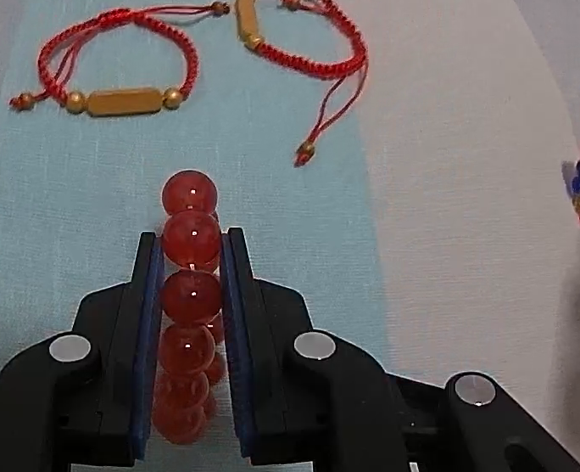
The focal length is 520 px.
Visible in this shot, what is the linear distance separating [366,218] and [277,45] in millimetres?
89

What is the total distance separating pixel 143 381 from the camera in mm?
77

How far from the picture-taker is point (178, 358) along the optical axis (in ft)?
0.397

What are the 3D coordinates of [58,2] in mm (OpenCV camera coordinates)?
(-102, -102, 199)

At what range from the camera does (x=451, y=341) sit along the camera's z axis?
0.201 metres

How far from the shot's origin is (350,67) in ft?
0.742

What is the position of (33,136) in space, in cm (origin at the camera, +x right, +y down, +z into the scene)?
(-9.5, -3.5, 17.4)

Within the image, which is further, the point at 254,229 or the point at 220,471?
the point at 254,229

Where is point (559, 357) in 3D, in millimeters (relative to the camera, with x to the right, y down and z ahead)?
(125, 61, 215)

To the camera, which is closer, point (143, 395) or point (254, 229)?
point (143, 395)

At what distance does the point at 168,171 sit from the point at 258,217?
37mm

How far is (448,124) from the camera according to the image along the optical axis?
0.239m

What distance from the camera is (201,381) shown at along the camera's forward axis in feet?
0.412

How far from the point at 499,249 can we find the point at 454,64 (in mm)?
102

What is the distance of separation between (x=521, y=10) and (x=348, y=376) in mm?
318

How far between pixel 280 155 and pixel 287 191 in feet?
0.050

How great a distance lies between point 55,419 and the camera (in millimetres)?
64

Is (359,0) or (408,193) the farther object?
(359,0)

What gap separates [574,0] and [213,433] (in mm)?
390

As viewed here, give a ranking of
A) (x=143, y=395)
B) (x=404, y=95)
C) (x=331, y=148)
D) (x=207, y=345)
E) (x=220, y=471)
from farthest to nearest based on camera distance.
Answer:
(x=404, y=95) → (x=331, y=148) → (x=220, y=471) → (x=207, y=345) → (x=143, y=395)

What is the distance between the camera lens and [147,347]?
84mm

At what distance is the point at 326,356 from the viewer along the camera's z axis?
3.19 inches

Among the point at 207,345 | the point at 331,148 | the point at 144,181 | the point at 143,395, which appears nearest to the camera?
the point at 143,395
